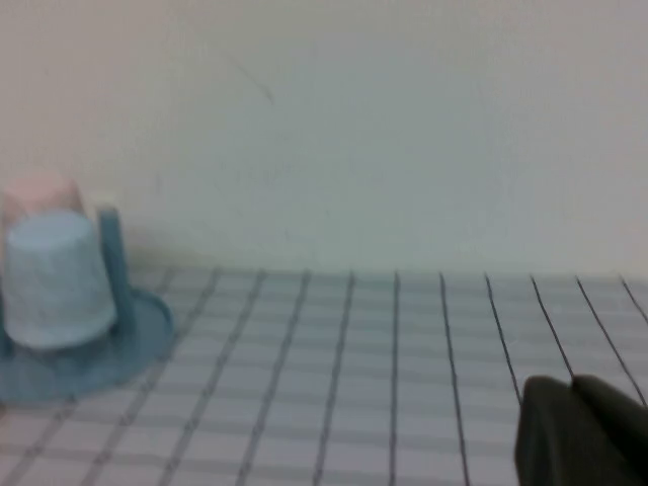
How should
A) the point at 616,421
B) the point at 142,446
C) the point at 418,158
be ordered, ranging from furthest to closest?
the point at 418,158, the point at 142,446, the point at 616,421

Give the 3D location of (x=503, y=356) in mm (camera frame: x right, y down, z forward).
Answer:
(153, 87, 500)

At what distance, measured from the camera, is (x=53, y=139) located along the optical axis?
1.805 ft

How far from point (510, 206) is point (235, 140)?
0.26 metres

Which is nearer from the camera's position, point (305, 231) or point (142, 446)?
point (142, 446)

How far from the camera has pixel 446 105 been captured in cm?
52.4

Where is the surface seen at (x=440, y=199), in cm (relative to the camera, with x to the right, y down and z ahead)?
(11.7, -4.7, 57.1)

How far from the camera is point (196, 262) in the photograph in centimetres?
61.2

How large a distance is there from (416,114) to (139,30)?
0.790ft

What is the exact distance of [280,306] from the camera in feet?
1.83

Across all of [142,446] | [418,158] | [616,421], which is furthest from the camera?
[418,158]

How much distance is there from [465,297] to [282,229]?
0.19 metres

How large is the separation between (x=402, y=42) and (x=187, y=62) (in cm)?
17.8

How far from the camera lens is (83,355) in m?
0.47

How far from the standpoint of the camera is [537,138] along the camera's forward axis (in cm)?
53.6

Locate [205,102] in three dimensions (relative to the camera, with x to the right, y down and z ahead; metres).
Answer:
(-0.096, -0.128, 0.531)

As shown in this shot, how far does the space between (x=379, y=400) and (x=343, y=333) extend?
88 millimetres

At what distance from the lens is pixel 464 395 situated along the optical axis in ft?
1.49

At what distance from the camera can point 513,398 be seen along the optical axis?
1.491ft

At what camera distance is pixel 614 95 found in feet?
1.68

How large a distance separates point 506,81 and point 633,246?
219 millimetres

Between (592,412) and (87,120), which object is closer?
(592,412)
